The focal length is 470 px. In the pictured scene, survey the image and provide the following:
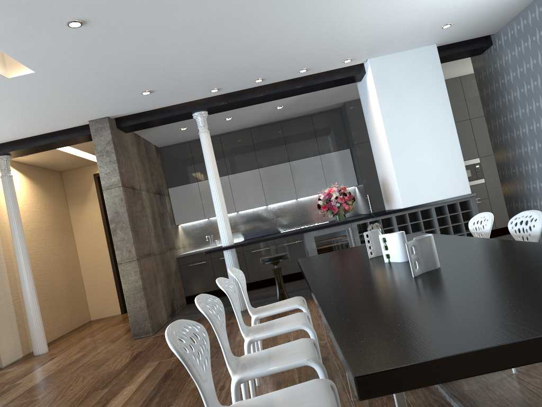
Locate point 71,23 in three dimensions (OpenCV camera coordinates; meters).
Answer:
(-1.56, -1.41, 3.68)

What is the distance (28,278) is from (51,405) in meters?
3.20

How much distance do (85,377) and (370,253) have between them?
125 inches

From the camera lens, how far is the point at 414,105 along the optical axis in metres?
6.29

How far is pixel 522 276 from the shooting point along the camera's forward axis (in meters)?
1.75

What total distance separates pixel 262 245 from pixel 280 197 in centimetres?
103

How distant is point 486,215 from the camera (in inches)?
148

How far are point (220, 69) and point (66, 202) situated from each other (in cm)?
533

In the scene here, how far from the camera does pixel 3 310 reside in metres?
6.54

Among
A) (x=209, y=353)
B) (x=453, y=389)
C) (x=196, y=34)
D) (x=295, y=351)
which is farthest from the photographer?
(x=196, y=34)

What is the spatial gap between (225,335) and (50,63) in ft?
10.7

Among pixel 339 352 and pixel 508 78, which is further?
pixel 508 78

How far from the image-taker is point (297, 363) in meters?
2.24

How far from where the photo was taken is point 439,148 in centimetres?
627

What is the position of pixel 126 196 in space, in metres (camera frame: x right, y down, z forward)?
(-1.97, -0.09, 6.40)

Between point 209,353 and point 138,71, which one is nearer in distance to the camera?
point 209,353

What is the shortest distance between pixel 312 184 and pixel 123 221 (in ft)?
12.8

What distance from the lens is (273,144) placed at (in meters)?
8.99

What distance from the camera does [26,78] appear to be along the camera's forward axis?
455 centimetres

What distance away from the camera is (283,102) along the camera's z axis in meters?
7.67

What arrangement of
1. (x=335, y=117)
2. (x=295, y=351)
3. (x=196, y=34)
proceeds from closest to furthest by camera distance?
(x=295, y=351), (x=196, y=34), (x=335, y=117)

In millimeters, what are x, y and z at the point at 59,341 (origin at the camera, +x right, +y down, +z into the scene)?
(-3383, 2200, 7490)

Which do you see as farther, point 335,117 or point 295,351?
point 335,117
